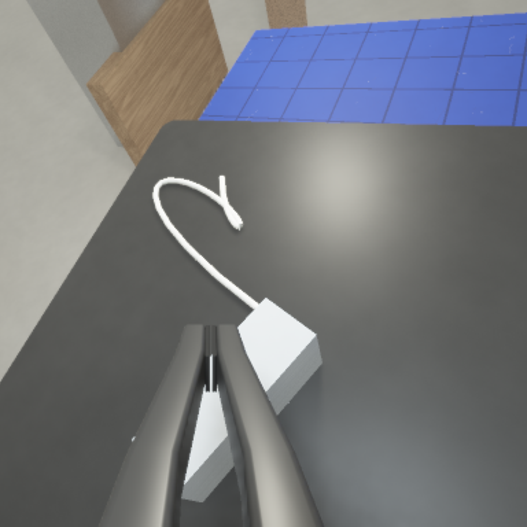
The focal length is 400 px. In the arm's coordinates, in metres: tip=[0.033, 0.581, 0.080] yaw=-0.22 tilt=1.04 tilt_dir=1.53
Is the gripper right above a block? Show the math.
Block: pixel (282, 378)
Where the gripper would land if lowered straight down: (272, 422)
Gap right in the image ≈ 0.014 m
Gap up in the image ≈ 0.014 m
Image right, in the arm's axes = (cos(yaw), sin(yaw)) = (cos(-0.22), sin(-0.22)) = (0.976, -0.218)
Image up, in the arm's axes = (-sin(yaw), cos(yaw)) = (0.218, 0.976)
Move = gap right × image right + gap up × image up = 0.014 × (0.976, -0.218) + 0.014 × (0.218, 0.976) = (0.017, 0.011) m
Target = tip + move = (0.033, 0.581) + (0.017, 0.011) = (0.050, 0.592) m
Distance to move = √(0.017² + 0.011²) = 0.02025 m
Lined up (within 0.02 m)? 0.02025 ≥ 0.02, so no
